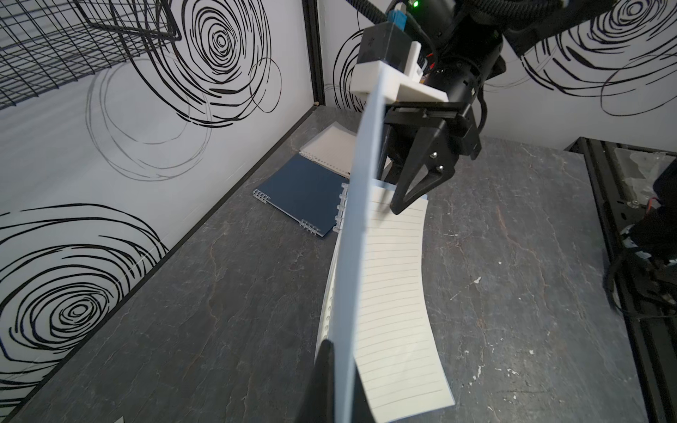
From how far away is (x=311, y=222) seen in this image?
18.66 inches

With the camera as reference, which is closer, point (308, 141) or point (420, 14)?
point (420, 14)

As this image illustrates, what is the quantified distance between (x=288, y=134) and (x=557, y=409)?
73.5cm

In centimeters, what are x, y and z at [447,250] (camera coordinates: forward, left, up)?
(41.8, -19.7, -6.0)

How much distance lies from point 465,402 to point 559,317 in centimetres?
18.8

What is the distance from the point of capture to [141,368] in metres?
0.333

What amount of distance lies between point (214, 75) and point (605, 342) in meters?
0.758

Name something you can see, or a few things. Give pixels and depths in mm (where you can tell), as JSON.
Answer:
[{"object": "frosted clear notebook", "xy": [329, 150]}, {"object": "dark navy notebook", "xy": [304, 194], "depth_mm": 524}]

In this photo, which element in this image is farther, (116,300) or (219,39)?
(219,39)

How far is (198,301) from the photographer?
0.389 meters

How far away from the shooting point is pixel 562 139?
1.975 feet

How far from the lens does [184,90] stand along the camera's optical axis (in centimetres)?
43.5

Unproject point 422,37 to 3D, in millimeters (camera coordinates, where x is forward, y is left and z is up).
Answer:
(231, -84, 161)

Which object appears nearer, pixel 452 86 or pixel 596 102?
pixel 452 86

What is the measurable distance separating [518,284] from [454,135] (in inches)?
11.35

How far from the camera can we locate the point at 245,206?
516 millimetres

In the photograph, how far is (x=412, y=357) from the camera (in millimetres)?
309

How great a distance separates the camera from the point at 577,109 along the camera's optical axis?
55.3cm
